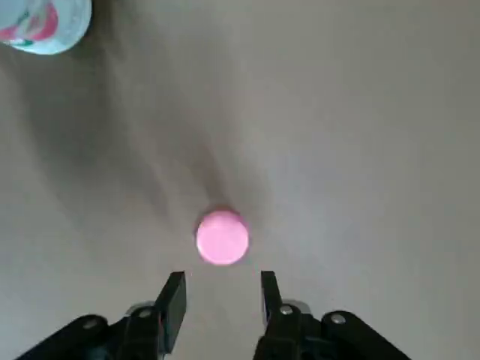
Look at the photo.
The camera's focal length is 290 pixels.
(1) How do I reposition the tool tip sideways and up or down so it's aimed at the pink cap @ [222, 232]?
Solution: left 0.2 inches, up 0.5 inches
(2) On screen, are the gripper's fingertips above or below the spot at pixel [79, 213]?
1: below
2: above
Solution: 1
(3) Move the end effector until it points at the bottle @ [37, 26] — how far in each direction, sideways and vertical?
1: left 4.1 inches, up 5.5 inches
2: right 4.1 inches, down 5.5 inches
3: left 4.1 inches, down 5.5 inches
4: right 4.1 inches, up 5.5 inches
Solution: 1
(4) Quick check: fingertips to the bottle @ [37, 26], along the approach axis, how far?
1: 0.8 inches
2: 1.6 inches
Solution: 1
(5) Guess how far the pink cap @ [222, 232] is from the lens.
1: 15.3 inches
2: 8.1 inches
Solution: 2
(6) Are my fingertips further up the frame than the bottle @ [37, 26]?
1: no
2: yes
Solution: 1
